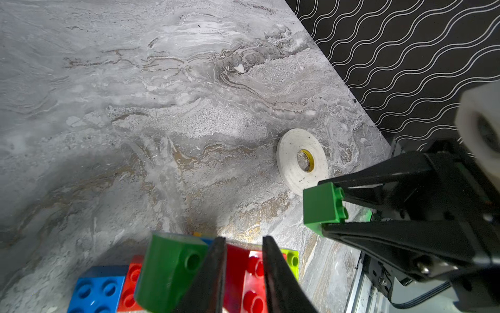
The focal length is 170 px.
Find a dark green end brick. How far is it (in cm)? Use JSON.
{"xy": [323, 208], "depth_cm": 14.5}
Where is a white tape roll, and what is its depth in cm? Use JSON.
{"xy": [297, 140], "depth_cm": 33.0}
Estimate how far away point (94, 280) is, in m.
0.138
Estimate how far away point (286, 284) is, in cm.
6.2
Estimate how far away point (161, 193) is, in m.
0.211
